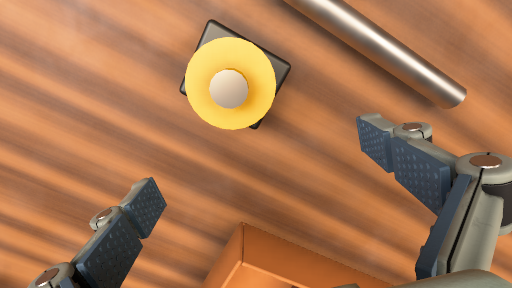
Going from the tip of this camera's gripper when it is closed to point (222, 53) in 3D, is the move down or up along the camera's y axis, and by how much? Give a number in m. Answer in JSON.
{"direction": "up", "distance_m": 0.066}

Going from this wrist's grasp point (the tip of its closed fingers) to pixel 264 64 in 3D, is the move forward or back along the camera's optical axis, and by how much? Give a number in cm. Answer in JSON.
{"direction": "back", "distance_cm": 1.8}

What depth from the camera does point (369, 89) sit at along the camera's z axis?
22.1 cm

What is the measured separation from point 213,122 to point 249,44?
0.053 meters

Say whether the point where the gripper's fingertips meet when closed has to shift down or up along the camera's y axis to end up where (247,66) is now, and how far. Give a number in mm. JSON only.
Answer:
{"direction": "up", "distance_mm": 60}

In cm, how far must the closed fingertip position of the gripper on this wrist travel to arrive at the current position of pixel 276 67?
7.5

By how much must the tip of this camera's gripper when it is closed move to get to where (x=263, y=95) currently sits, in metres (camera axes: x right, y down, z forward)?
(0.005, -0.043, -0.012)

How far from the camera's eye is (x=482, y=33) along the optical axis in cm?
20.7

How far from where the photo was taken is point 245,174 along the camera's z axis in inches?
9.76

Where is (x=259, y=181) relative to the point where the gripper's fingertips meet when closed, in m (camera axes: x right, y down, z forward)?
(0.004, 0.024, 0.081)

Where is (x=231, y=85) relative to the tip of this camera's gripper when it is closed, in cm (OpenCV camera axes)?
(-1.3, -4.6, -2.8)

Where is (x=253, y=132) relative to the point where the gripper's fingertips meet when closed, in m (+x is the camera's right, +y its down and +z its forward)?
(-0.002, -0.024, 0.063)

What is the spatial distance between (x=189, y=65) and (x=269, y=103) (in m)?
0.053

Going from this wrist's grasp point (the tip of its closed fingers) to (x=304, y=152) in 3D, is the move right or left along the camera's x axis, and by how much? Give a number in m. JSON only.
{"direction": "right", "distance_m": 0.046}

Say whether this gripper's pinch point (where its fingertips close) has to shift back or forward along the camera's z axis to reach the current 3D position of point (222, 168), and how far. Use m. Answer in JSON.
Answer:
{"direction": "forward", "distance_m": 0.075}

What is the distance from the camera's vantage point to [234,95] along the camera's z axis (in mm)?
144

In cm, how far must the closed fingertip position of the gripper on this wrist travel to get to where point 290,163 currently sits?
8.2

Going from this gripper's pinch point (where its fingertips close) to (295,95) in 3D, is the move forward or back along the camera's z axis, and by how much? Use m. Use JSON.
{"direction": "forward", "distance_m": 0.052}

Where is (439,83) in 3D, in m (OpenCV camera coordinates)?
(0.144, -0.047, 0.198)
